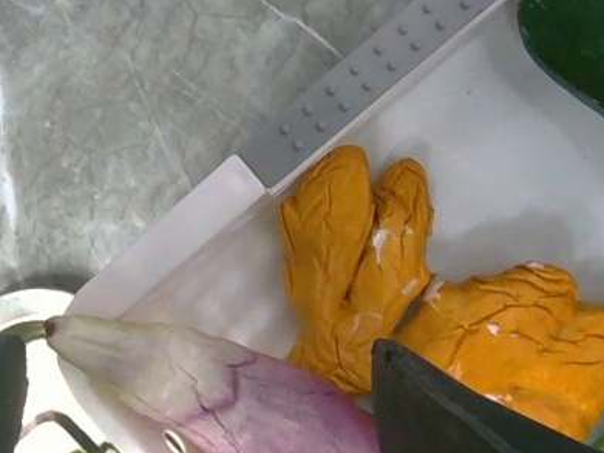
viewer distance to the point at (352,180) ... 8.3 inches
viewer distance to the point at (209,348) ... 5.9 inches
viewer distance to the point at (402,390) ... 4.8 inches
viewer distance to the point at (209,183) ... 5.8 inches
